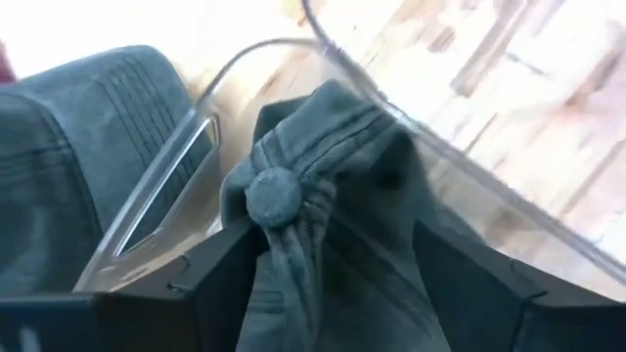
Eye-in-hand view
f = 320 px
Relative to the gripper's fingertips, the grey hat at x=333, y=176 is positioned 0.4 cm to the left, 1.9 cm up and 0.5 cm forward.
